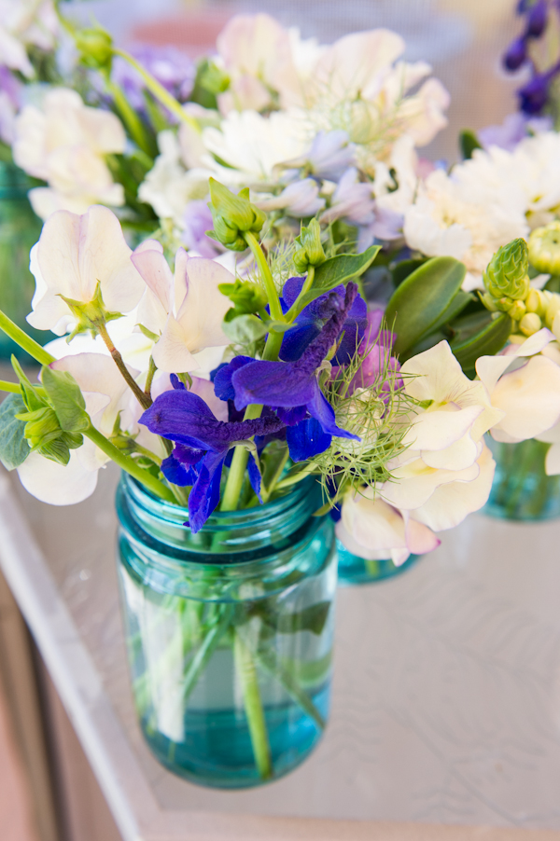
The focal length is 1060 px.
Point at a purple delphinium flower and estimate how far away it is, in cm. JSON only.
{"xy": [292, 386], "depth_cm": 33.0}
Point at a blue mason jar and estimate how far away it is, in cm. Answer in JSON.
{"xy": [229, 631], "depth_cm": 45.0}
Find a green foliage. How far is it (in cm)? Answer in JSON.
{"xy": [424, 301], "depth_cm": 42.9}
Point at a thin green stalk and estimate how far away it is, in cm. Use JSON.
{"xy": [252, 706], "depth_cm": 46.7}
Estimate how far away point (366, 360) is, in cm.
38.1
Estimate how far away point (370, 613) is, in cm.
61.2
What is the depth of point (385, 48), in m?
0.525
